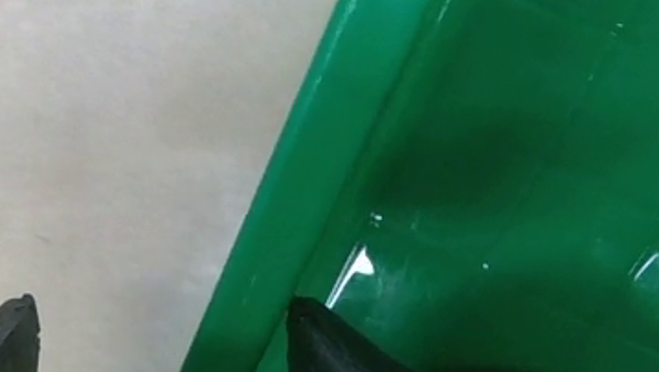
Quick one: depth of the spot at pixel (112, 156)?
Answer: Approx. 188 millimetres.
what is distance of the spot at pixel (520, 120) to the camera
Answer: Approx. 167 millimetres.
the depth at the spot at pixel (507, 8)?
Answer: Approx. 160 millimetres.
